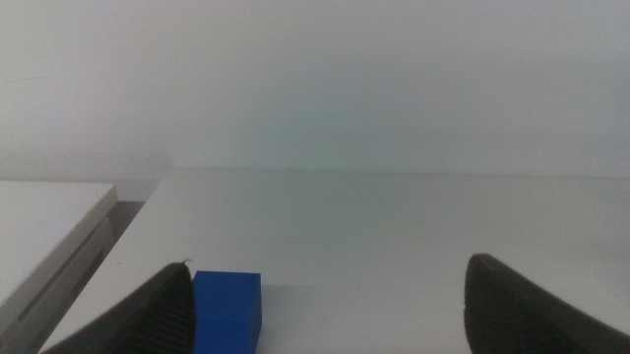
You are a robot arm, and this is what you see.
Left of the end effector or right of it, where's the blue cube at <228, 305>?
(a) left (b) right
(a) left
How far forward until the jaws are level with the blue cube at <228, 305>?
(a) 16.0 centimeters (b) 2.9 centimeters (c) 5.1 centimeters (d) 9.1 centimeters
(a) 16.0 centimeters
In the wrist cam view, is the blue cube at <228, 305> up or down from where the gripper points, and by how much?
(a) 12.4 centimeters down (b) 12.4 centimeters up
(a) 12.4 centimeters down
